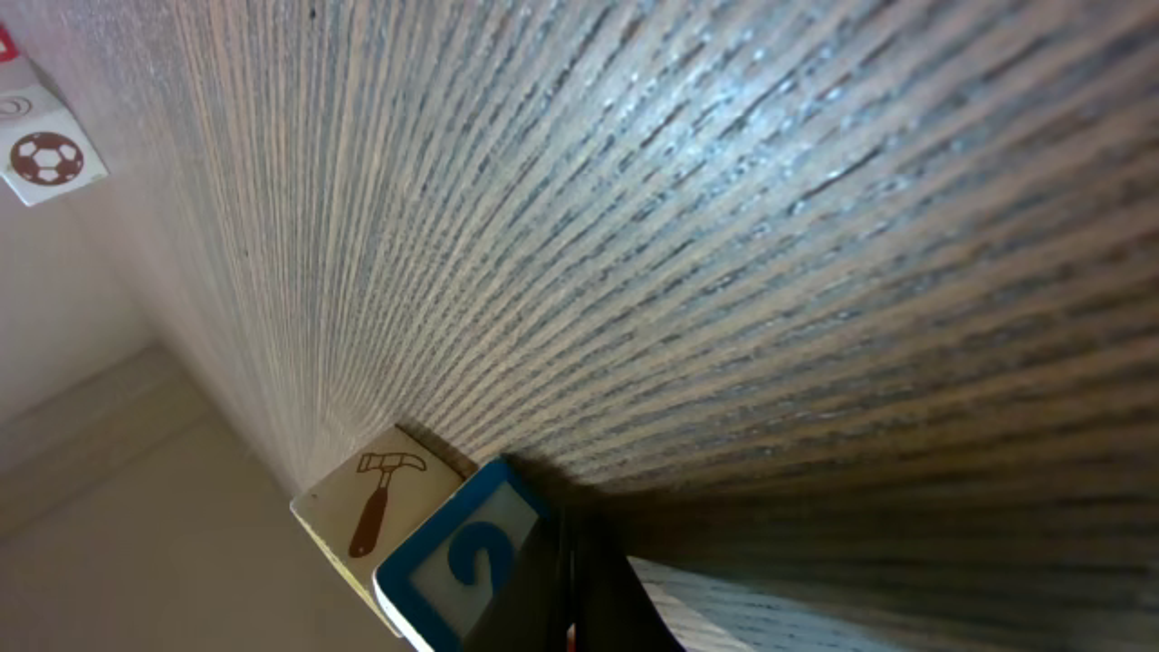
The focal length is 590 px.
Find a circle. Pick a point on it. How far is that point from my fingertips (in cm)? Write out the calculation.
Where the fingertips would meet: at (572, 539), depth ≈ 9.5 cm
Circle: at (46, 156), depth ≈ 21.9 cm
Forward = object depth - fingertip depth = 21.9 - 9.5 = 12.4 cm
Right of the fingertips ≈ -19.8 cm
Down from the fingertips ≈ -9.8 cm
Total distance = √(forward² + right² + down²) = √(12.4² + (-19.8)² + (-9.8)²) = 25.3 cm
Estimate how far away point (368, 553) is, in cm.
12.1
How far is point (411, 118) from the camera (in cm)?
6.6
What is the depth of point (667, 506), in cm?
7.7
